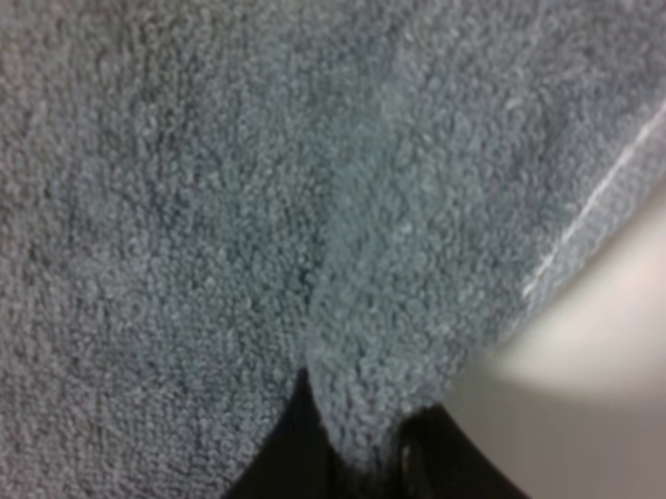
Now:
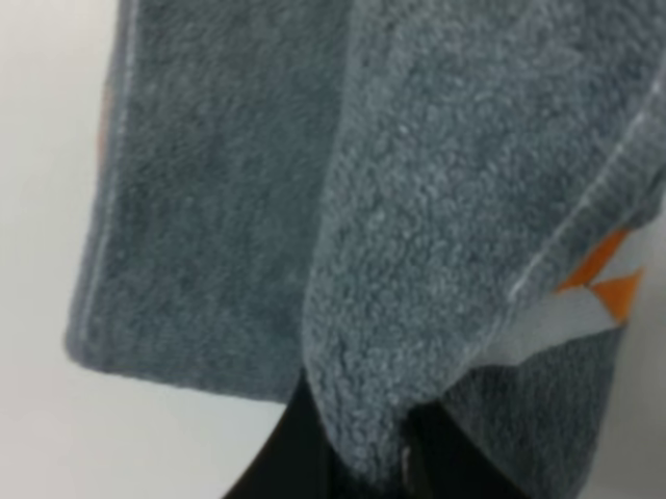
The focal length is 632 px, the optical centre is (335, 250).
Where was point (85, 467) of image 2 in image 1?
out of view
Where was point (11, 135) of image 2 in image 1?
out of view
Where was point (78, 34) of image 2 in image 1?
out of view
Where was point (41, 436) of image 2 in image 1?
out of view
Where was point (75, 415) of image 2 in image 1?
out of view
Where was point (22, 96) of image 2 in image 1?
out of view
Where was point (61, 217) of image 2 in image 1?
out of view
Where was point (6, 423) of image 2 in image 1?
out of view
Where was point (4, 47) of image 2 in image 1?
out of view
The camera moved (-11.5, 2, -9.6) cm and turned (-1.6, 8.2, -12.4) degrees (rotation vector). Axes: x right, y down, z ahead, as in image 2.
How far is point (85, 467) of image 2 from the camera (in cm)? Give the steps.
In image 1: out of view, so can't triangulate
Depth by eye ~ 22.7 cm
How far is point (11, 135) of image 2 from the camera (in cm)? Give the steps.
In image 1: out of view, so can't triangulate
Depth by eye ~ 18.8 cm
